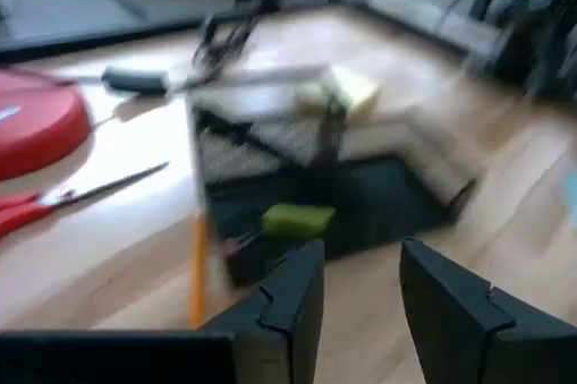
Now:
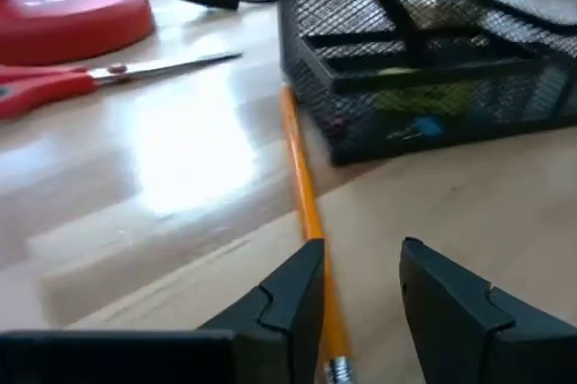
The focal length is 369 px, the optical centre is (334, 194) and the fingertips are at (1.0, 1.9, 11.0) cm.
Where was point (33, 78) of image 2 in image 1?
out of view
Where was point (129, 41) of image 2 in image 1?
[70, 147]
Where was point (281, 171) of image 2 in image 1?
[187, 301]
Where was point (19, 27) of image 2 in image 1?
out of view
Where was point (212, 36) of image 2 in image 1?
[142, 136]
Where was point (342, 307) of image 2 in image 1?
out of view
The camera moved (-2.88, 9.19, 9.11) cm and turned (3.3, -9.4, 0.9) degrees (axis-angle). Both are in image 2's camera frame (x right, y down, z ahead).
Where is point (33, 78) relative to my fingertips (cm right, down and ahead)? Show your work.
Same point in image 1: out of view, so can't triangulate
Estimated depth ≈ 19.3 cm
Right of the camera ≈ -16.0 cm
Down from the camera ≈ -6.2 cm
From the fingertips = (right, down, depth) − fingertips = (-16.0, -6.2, 19.3) − (1.0, 1.9, 11.0) = (-17.0, -8.1, 8.3) cm
Would closing now pinch that exact spot? no
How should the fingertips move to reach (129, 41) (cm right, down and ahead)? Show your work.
Same point in image 1: (70, 147)
Lens distortion: small
Without the rotation = (70, 147) rotated by (-3.3, 9.4, -0.9) degrees = (153, 175)
Shift in y = 175 − 41 = 134 px
Pixels from centre = 175 − 194 = -19 px
Depth = (focal length × move down − pixels from centre × move ahead) ÷ shift = (369 × 9.19 − (-19) × 9.11) ÷ 134 = (3391.11 − (-173.09)) ÷ 134 = 3564.2 ÷ 134 = 26.6 cm
Right of the camera ≈ -15.0 cm
Down from the camera ≈ -11.2 cm
From the fingertips = (right, down, depth) − fingertips = (-15.0, -11.2, 26.6) − (1.0, 1.9, 11.0) = (-16.0, -13.1, 15.6) cm
Would closing now pinch that exact spot? no
